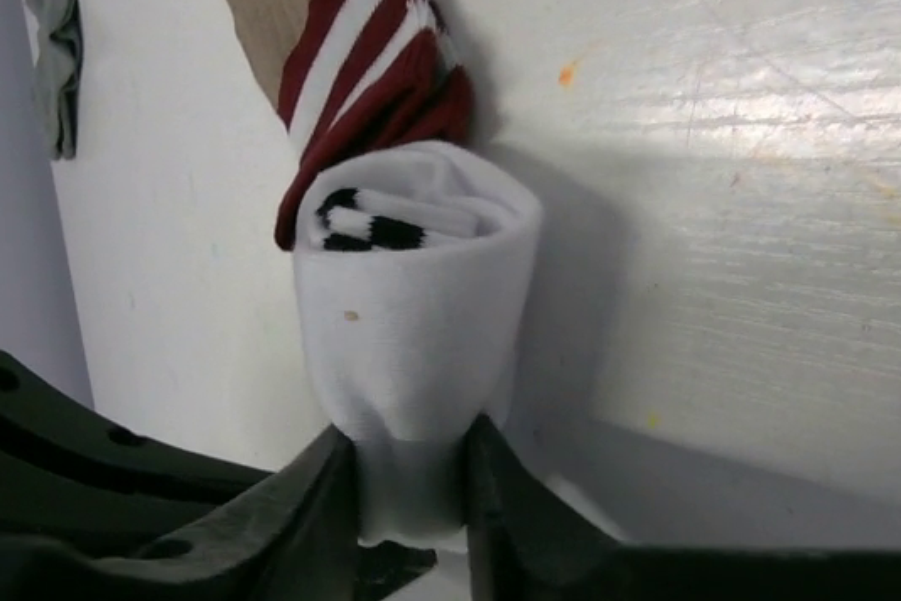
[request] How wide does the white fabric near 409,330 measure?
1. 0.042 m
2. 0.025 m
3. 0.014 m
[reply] 1
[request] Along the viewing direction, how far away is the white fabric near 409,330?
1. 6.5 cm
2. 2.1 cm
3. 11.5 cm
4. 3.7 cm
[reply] 3
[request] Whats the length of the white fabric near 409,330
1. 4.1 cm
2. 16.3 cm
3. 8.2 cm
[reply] 3
